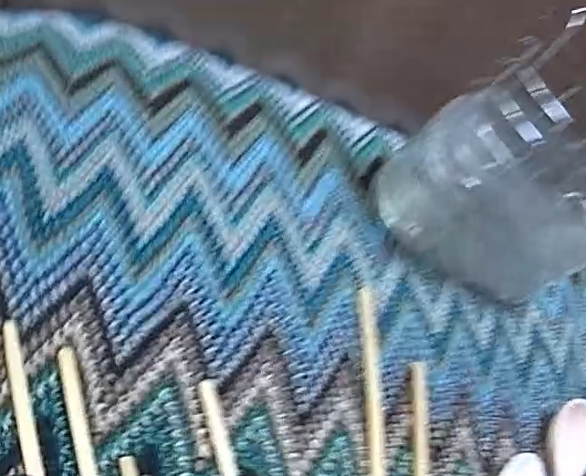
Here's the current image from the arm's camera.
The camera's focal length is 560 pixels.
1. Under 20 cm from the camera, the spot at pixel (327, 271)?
no
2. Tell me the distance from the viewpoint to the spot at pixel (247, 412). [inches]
8.7 in
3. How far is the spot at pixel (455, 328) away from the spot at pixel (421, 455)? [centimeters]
8.9 cm
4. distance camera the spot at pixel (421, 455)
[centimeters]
25.3 cm
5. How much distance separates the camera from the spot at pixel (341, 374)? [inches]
10.1 in
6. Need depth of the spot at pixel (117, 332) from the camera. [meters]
0.209 m
